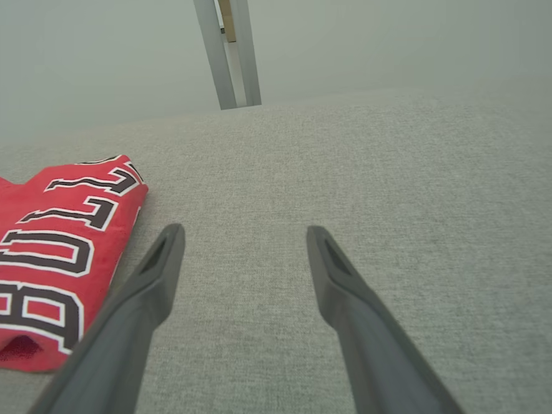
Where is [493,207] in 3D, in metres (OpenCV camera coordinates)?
(0.133, 0.000, 0.206)

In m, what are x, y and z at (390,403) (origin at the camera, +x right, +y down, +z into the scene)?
(0.022, 0.038, 0.061)

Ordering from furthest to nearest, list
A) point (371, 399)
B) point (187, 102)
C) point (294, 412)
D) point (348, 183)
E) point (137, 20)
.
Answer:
point (187, 102) → point (137, 20) → point (348, 183) → point (294, 412) → point (371, 399)

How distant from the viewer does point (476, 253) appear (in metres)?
0.181

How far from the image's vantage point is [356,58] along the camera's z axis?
616 millimetres

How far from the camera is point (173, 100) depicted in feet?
2.190

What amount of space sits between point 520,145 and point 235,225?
0.743ft

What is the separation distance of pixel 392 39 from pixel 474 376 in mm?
609

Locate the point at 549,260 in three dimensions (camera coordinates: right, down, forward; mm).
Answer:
(143, 28, 175)

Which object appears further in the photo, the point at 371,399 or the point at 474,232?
the point at 474,232

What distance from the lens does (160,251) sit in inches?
3.55

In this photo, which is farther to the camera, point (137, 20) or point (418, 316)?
point (137, 20)

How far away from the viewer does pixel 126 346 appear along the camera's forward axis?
62 mm

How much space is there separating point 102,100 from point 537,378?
0.794 metres

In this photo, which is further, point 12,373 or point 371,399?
point 12,373

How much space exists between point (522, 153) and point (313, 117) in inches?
6.93

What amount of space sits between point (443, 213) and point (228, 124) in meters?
0.237

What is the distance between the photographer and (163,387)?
0.467 feet

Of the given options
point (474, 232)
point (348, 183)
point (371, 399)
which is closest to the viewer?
point (371, 399)

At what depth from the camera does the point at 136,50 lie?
590mm

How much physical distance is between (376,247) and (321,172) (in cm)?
8.2

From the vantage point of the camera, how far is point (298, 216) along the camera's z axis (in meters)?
0.215

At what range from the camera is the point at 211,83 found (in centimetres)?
64.7
